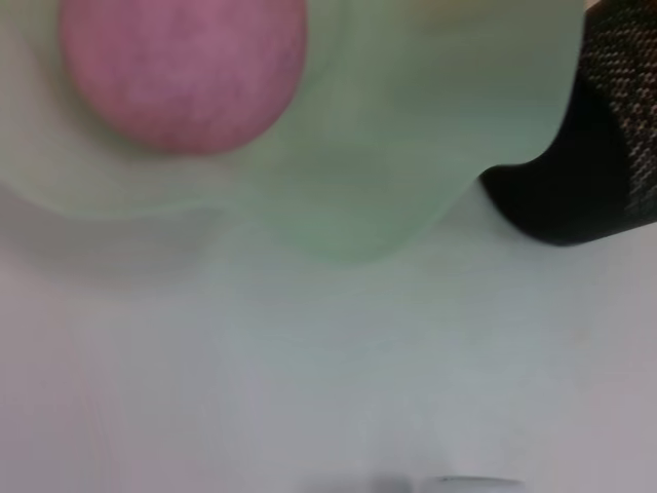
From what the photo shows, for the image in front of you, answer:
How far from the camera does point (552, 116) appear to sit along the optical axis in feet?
0.619

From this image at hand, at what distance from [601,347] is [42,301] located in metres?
0.204

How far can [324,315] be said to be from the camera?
0.669ft

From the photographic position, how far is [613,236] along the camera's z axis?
268mm

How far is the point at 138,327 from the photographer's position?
0.589 ft

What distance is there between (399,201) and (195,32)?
0.216 feet

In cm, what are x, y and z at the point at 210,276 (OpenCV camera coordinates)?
(-3.4, 0.9, 19.1)

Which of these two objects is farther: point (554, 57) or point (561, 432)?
point (561, 432)

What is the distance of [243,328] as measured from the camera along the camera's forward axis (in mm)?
192

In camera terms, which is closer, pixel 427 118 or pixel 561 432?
pixel 427 118

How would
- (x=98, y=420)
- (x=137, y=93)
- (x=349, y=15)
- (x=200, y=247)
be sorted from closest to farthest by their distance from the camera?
(x=137, y=93), (x=98, y=420), (x=200, y=247), (x=349, y=15)

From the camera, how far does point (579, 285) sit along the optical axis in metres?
0.253

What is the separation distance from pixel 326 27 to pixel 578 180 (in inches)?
4.06

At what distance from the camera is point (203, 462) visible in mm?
178

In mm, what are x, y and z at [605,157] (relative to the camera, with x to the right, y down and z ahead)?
(90, -29, 201)

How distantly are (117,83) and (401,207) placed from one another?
0.250 feet

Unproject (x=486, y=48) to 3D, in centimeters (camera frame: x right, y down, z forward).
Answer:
(5.5, -6.7, 21.1)

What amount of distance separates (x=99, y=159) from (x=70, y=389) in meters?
0.062

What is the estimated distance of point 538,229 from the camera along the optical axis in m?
0.241

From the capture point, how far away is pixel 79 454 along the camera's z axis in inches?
6.54

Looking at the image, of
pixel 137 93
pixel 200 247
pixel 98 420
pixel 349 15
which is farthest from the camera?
pixel 349 15

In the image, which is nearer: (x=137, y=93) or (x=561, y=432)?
(x=137, y=93)

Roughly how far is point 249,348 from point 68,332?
52 millimetres
